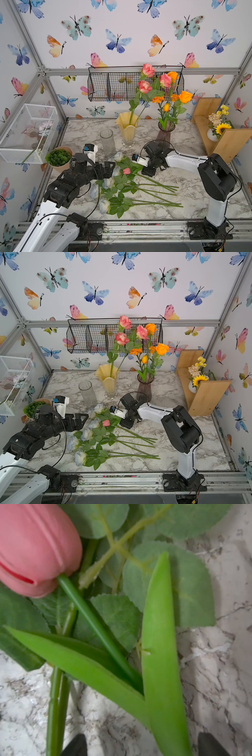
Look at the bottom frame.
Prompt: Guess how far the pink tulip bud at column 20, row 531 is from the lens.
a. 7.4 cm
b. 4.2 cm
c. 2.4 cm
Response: a

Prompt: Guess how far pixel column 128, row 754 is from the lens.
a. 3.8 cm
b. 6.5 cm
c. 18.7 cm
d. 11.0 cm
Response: d

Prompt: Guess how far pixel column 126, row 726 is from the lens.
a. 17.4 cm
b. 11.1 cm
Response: b

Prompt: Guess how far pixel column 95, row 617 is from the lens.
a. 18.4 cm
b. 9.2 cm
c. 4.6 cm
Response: b

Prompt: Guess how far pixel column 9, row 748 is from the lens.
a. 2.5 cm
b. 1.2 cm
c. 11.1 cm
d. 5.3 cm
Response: c

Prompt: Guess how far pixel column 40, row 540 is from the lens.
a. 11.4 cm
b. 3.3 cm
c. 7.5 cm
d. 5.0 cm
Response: c

